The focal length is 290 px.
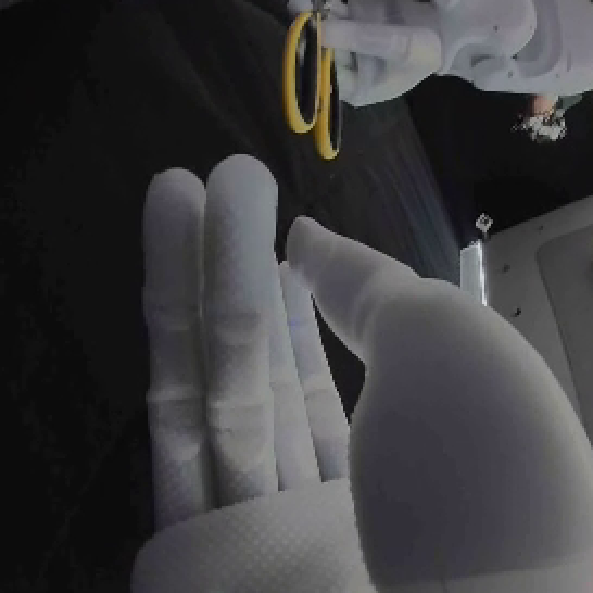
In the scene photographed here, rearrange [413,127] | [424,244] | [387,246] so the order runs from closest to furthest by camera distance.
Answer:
[387,246], [424,244], [413,127]

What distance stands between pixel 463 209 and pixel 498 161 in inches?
20.93

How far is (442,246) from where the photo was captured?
214.5cm

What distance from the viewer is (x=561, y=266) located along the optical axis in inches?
63.46

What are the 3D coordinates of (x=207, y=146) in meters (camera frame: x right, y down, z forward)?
(-0.218, -0.280, 0.666)

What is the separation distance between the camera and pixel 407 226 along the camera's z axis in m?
1.58

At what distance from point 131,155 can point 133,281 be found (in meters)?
0.20

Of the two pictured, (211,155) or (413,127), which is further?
(413,127)

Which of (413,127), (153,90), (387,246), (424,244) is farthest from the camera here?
(413,127)

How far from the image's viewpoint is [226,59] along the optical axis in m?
0.77

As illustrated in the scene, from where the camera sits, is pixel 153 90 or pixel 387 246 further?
pixel 387 246

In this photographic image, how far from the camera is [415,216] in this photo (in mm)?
1755

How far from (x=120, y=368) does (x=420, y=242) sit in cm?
167.8

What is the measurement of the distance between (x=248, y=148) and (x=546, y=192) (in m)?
2.84

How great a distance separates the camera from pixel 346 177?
114.8 centimetres

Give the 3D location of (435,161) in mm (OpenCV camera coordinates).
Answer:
(1274, -1077, 2508)

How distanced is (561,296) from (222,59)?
2.19 meters

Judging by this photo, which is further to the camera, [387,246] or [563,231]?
[563,231]

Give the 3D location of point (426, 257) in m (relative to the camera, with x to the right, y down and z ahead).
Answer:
(0.827, -0.216, 1.758)

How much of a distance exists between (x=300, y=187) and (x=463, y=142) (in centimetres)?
223.3

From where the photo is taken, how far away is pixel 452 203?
8.556ft

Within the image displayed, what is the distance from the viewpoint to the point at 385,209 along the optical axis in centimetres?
138.7

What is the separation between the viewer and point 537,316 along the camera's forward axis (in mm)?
1513
